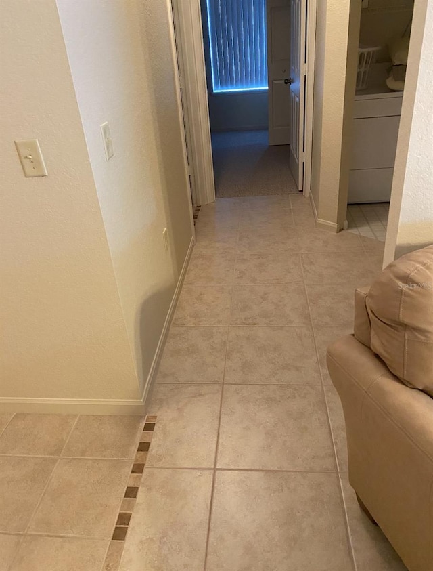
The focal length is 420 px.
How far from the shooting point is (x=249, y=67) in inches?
256

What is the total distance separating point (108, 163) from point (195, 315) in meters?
1.13

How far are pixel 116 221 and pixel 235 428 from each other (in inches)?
37.4

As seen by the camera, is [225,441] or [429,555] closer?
[429,555]

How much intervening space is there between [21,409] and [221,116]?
587cm

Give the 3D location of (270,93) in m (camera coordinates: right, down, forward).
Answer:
(0.70, -2.47, 5.46)

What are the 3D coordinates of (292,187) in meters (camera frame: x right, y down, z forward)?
(0.76, -0.97, 4.21)

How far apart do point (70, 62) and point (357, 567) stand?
1703mm

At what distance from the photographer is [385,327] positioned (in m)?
1.00

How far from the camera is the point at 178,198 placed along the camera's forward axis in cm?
272

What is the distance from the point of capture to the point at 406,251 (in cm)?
133

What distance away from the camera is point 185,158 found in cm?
297

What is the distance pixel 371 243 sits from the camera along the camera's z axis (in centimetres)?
307

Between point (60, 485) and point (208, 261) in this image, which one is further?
point (208, 261)

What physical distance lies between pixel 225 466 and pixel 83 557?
0.55m

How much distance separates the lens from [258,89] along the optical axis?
6.59 m

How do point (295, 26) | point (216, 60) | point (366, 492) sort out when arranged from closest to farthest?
point (366, 492) < point (295, 26) < point (216, 60)

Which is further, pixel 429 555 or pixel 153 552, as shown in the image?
pixel 153 552

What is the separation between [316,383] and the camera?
1.92m

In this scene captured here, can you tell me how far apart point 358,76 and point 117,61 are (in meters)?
2.38

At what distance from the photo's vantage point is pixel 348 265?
111 inches

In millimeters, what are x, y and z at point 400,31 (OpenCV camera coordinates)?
(1542, -2130, 3562)

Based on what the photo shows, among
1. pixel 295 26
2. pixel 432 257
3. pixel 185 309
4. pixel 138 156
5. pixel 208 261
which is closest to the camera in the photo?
pixel 432 257
